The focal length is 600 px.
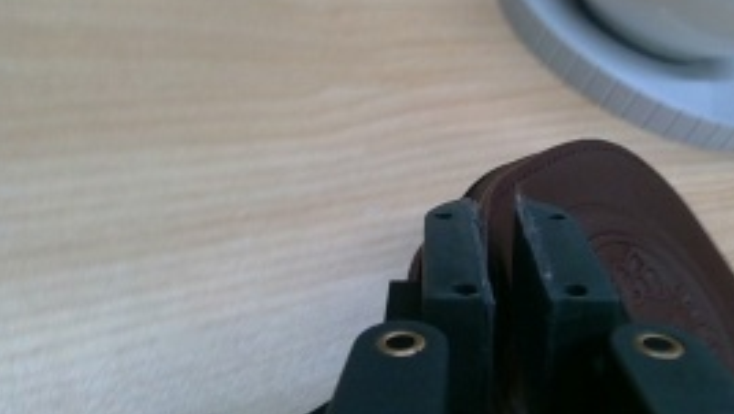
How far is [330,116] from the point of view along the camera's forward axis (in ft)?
0.676

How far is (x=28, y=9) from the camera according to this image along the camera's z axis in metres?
0.203

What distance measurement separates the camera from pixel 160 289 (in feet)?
0.490

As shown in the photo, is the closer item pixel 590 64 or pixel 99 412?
pixel 99 412

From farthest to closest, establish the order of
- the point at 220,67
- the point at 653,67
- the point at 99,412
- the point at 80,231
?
the point at 653,67
the point at 220,67
the point at 80,231
the point at 99,412

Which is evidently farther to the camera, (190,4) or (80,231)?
(190,4)

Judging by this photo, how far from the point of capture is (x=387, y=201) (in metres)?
0.186

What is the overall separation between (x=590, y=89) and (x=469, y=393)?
210mm

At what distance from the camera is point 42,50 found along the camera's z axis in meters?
0.192

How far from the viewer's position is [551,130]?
0.234 meters

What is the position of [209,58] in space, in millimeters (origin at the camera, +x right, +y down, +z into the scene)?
(-53, -50, 210)

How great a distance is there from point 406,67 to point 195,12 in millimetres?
80

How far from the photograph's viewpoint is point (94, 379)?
0.433ft

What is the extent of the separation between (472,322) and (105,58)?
164 millimetres

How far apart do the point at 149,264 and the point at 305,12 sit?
132mm

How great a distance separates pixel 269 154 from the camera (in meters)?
0.187

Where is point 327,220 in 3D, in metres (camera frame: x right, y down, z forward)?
(-0.011, 0.004, 0.176)
